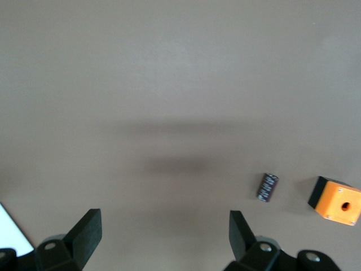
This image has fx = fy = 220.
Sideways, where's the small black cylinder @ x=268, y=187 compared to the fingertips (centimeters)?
Roughly 20.8 centimeters right.
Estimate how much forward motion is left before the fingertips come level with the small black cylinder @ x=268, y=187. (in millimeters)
Roughly 315 millimeters ahead of the tips.
